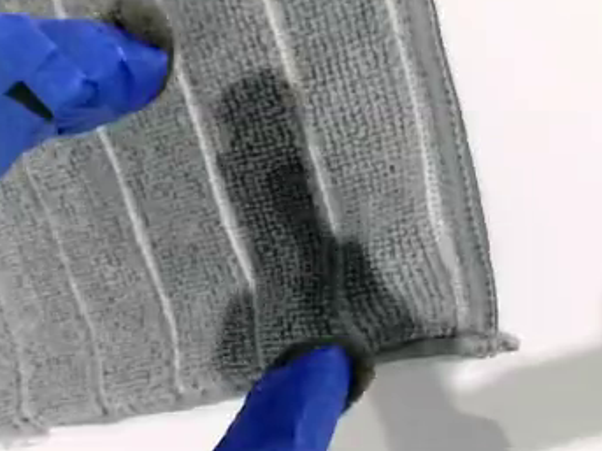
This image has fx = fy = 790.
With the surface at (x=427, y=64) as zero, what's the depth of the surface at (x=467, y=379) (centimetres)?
It's 2.4 centimetres farther away.

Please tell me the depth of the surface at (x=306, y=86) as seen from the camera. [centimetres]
About 15.6 centimetres from the camera.

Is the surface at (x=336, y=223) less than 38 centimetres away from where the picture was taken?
Yes

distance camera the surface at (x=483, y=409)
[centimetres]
I'd estimate 17.2 centimetres.

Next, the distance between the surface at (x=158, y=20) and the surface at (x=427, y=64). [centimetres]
Roughly 5.5 centimetres in a straight line.

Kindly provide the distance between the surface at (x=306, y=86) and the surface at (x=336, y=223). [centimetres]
Around 2.7 centimetres, point to point.

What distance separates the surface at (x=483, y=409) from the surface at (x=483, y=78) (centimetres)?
They're about 7.2 centimetres apart.

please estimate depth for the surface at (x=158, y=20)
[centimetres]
Approximately 16.5 centimetres.

